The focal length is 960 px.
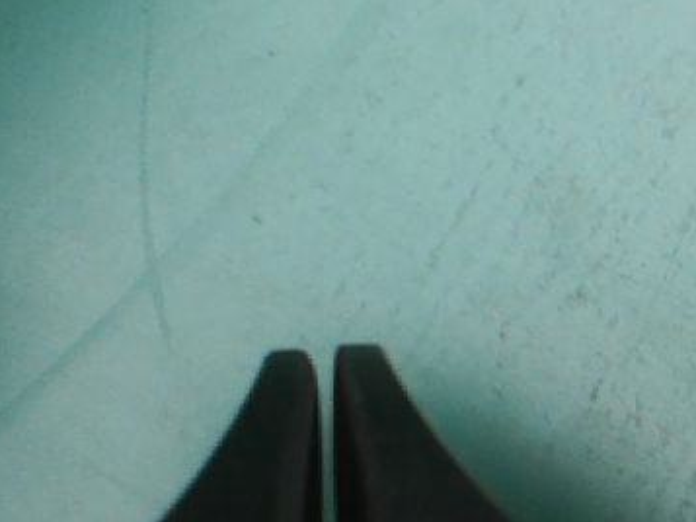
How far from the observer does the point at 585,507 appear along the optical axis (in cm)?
34.8

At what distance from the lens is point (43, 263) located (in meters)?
0.256

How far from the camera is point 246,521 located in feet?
0.267

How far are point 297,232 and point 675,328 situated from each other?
16.4 centimetres

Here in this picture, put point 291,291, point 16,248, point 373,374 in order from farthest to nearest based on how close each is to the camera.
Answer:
point 291,291 → point 16,248 → point 373,374

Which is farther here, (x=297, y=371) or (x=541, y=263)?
(x=541, y=263)

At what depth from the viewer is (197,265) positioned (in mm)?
278

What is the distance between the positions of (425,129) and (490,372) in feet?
0.277

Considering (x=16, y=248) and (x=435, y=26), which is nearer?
(x=16, y=248)

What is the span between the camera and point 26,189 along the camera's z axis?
0.834 ft

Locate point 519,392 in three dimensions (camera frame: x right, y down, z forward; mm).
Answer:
(58, 44, 335)

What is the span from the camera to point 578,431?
0.347m

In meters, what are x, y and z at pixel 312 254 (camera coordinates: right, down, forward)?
(-0.011, -0.002, 0.297)

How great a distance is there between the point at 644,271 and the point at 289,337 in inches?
5.93

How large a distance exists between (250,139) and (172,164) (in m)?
0.026

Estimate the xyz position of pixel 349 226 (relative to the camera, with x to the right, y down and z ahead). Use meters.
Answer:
(0.001, -0.011, 0.304)

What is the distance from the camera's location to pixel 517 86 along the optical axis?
0.342m

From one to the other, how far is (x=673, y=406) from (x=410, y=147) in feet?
0.478

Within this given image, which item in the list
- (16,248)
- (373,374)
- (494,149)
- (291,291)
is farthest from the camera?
(494,149)

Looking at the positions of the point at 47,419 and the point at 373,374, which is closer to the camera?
the point at 373,374

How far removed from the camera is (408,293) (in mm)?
314

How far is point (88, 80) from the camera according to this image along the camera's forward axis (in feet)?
0.863

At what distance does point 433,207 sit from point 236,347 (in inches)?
3.28
